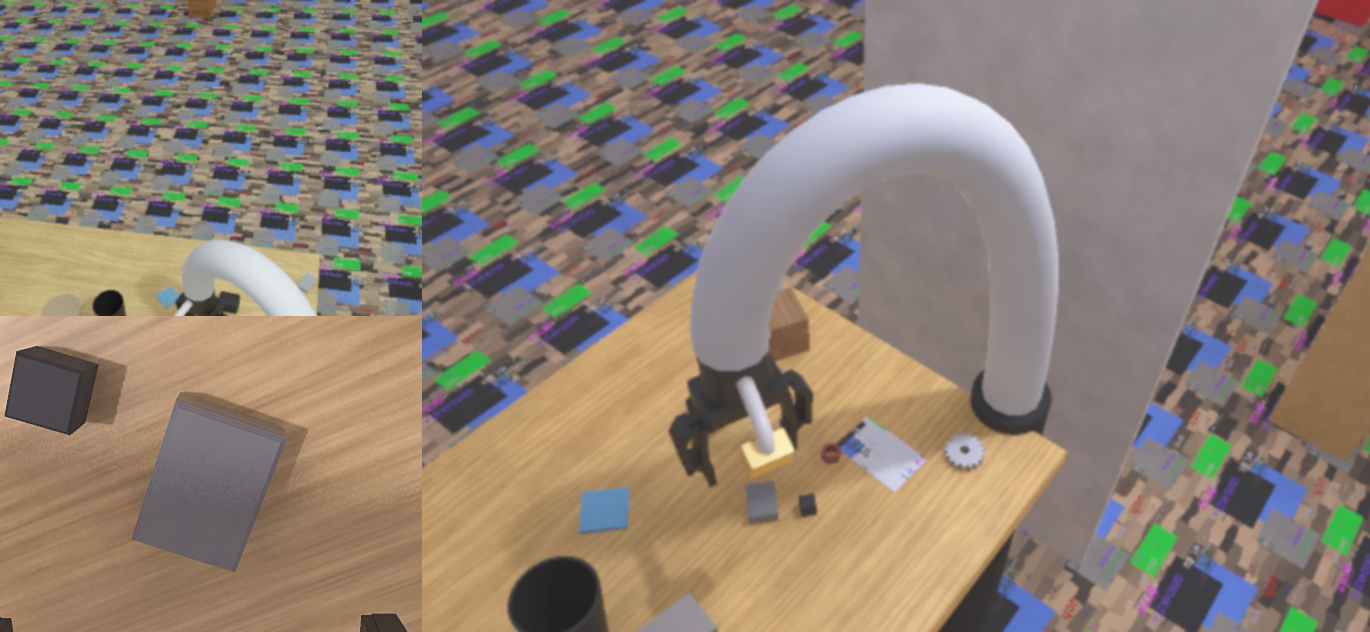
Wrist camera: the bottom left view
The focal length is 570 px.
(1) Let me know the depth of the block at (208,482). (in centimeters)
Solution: 14.5 cm.
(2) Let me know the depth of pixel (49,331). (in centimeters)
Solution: 15.0 cm.
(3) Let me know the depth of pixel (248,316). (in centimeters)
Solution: 14.7 cm.
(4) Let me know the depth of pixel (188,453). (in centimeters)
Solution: 14.3 cm.
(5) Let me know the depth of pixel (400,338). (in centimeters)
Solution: 14.6 cm.
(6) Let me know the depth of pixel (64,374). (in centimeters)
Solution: 13.7 cm.
